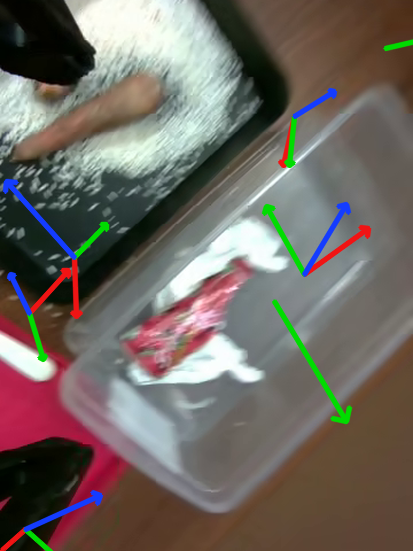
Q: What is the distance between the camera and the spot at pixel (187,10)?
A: 30.2 centimeters.
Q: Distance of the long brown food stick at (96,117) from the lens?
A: 27.9 centimeters.
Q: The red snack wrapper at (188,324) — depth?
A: 34.3 centimeters.
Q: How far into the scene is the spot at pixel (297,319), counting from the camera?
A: 40.9 centimeters.
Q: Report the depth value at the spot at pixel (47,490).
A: 7.6 centimeters.
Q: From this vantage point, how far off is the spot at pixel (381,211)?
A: 38.9 centimeters.
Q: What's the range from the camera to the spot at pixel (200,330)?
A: 34.8 centimeters.
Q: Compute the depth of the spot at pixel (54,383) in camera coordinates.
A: 34.5 centimeters.
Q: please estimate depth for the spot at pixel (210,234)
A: 25.7 centimeters.
